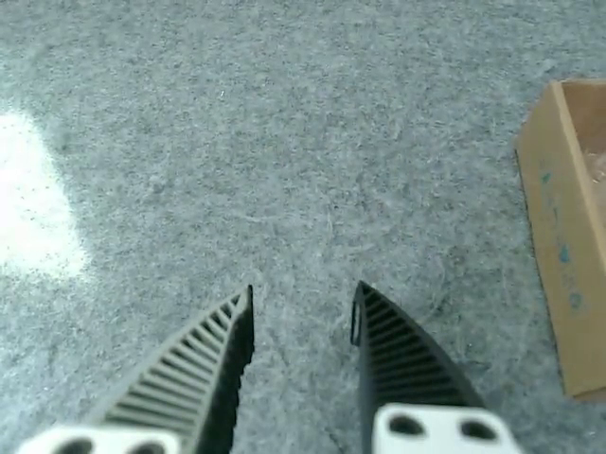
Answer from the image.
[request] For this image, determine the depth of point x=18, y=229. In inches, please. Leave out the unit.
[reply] 9.1
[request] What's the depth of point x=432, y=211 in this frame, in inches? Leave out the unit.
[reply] 8.6
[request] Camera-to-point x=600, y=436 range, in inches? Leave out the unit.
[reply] 6.8
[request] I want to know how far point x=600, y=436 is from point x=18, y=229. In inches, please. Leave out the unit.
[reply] 11.6
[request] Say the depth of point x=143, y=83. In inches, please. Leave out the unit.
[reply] 11.0
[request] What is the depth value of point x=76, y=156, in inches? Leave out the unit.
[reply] 9.9
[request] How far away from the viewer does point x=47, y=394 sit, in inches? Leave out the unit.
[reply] 7.6
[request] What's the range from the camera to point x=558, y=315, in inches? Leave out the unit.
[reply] 7.4
